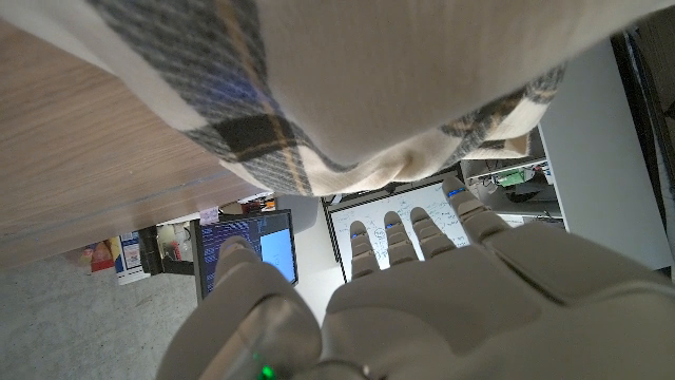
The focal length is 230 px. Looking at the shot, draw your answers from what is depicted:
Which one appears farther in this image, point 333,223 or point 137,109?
point 333,223

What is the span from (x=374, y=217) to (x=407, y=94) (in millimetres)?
2023

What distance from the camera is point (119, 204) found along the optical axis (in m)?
0.36

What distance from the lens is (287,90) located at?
0.08 m

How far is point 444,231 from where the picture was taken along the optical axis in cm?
200.0

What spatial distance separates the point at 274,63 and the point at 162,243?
1.40 meters

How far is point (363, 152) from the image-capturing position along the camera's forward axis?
89 mm

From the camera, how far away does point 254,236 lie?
922 mm

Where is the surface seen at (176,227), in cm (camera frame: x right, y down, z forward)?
(-87.4, 12.8, 126.1)

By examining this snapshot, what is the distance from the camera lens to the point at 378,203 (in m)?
2.06

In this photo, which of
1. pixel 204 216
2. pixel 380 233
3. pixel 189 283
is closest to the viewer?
pixel 204 216

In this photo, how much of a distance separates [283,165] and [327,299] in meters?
2.34

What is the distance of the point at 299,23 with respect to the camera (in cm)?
6.6

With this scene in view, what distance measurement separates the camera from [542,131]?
1.18 metres

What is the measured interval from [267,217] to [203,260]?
38.3 centimetres

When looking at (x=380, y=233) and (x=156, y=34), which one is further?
(x=380, y=233)

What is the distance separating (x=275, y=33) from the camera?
2.83 inches

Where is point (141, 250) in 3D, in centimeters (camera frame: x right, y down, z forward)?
(-67.7, 15.5, 80.4)

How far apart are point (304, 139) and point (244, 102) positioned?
42mm

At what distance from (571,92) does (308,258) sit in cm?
213.9

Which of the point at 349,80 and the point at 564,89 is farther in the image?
the point at 564,89

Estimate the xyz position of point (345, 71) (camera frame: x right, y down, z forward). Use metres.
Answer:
(0.002, -0.034, 0.067)

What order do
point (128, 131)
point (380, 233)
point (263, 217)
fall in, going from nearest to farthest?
point (128, 131) < point (263, 217) < point (380, 233)
